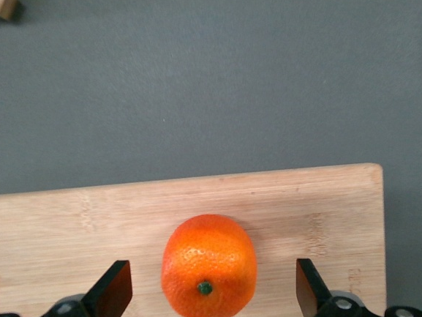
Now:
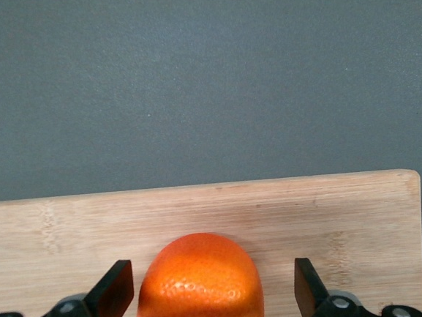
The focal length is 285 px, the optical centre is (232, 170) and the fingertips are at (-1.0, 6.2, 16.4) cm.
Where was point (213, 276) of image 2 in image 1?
[218, 244]
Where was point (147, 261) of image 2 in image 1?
[165, 237]
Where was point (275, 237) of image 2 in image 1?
[266, 218]
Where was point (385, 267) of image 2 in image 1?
[354, 241]
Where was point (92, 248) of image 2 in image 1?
[120, 227]
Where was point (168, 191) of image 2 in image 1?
[181, 181]
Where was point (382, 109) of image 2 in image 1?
[354, 114]
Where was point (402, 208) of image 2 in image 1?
[367, 194]
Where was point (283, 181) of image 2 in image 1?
[272, 173]
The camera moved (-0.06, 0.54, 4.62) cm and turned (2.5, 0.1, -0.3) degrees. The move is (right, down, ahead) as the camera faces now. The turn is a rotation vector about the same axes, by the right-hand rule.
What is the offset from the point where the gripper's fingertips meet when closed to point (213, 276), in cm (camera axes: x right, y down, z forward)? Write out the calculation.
Same point in image 1: (218, 244)
Lens distortion: small
With the camera's turn undone = (218, 244) rotated by (-2.5, -0.1, 0.3) degrees = (217, 257)
Shift in y = 257 - 276 = -19 px
Pixels from centre = 257 - 170 = 87 px
Depth = (focal length * move down - pixels from centre * move ahead) / shift = (285 * 0.54 - 87 * 4.62) / (-19) = (153.9 - 401.94) / (-19) = -248.04 / (-19) = 13.1 cm
Right of the camera = (x - centre x) * depth / focal length = (213 - 232) * 13.1 / 285 = -0.9 cm
Down from the camera = (y - centre y) * depth / focal length = (276 - 170) * 13.1 / 285 = 4.9 cm
From the fingertips = (right, down, depth) - fingertips = (-0.9, 4.9, 13.1) - (-1.0, 6.2, 16.4) = (0.1, -1.3, -3.3) cm
Between the fingers? maybe
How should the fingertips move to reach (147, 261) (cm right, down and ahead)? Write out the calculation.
Same point in image 1: (165, 237)
Lens distortion: small, but the parallax is too slight for a reliable depth
Depth ~ 18.9 cm
Right of the camera = (x - centre x) * depth / focal length = (147 - 232) * 18.9 / 285 = -5.6 cm
Down from the camera = (y - centre y) * depth / focal length = (261 - 170) * 18.9 / 285 = 6.0 cm
From the fingertips = (right, down, depth) - fingertips = (-5.6, 6.0, 18.9) - (-1.0, 6.2, 16.4) = (-4.6, -0.2, 2.5) cm
Between the fingers? no
